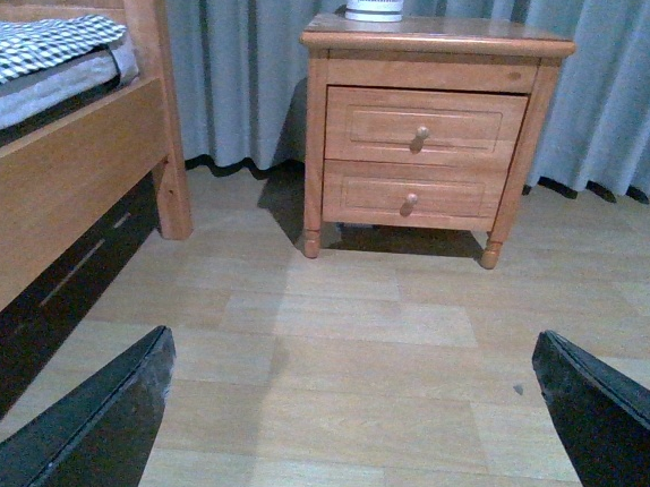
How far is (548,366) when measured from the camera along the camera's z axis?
96mm

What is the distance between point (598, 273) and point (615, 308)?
0.13 metres

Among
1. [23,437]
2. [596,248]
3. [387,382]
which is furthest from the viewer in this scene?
[596,248]

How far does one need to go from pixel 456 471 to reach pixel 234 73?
106.1 cm

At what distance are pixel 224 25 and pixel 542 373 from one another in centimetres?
122.1

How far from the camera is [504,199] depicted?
3.096 ft

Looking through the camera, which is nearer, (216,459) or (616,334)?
(216,459)

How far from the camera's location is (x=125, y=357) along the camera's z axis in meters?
0.08

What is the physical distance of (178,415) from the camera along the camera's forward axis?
0.66m

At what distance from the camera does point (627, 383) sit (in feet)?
0.26

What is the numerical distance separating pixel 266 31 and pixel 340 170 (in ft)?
1.48

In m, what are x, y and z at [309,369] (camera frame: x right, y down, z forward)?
(-0.026, 0.211, 0.751)

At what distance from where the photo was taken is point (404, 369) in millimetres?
760

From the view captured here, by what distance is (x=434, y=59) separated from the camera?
32.22 inches

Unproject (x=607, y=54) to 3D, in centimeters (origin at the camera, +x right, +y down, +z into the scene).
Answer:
(72.1, -48.1, 117.2)

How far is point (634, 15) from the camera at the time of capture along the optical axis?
111.3cm

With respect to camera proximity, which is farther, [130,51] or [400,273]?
[400,273]

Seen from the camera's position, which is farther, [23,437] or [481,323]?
[481,323]

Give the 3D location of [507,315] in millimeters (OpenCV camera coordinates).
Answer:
(361, 142, 898)

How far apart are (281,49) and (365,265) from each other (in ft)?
1.96

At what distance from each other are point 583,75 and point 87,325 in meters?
1.32

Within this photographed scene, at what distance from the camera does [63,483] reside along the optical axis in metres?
0.06

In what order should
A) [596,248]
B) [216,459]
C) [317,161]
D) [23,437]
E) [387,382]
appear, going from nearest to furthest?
1. [23,437]
2. [216,459]
3. [387,382]
4. [317,161]
5. [596,248]
